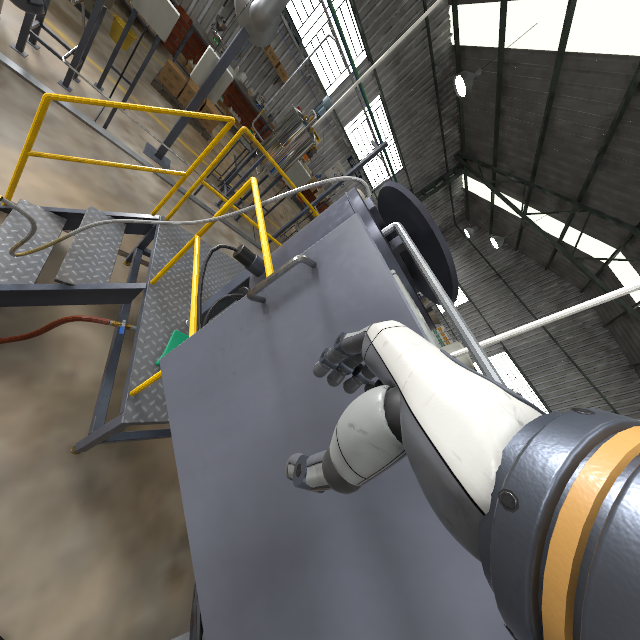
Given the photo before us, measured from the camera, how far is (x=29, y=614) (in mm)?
939

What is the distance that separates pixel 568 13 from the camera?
3.876m

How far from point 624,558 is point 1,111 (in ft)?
11.247

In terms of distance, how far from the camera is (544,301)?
345.78 inches

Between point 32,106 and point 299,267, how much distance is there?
338.1cm

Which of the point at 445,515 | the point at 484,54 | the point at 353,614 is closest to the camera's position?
the point at 445,515

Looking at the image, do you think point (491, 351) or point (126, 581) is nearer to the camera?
point (126, 581)

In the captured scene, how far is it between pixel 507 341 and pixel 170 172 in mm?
11511

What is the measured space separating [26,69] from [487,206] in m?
12.400

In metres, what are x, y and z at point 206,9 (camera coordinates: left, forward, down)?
(2.360, 4.690, -6.457)

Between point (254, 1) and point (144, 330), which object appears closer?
point (144, 330)

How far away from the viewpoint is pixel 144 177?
2.624m

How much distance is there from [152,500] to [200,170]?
172.21 inches

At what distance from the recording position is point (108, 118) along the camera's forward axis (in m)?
2.417

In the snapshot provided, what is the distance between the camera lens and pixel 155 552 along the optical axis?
4.300 ft

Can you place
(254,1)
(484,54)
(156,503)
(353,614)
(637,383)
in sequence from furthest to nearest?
(637,383), (484,54), (254,1), (156,503), (353,614)

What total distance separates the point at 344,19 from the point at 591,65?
16.698 ft

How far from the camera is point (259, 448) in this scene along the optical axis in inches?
15.60

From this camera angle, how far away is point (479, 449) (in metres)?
0.059

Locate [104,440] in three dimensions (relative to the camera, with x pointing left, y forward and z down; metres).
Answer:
(1.089, 1.140, 0.609)

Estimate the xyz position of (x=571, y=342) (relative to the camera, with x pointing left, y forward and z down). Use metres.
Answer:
(-8.941, 8.018, 0.800)

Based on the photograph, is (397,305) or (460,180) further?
(460,180)

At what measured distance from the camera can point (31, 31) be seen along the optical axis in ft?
6.612
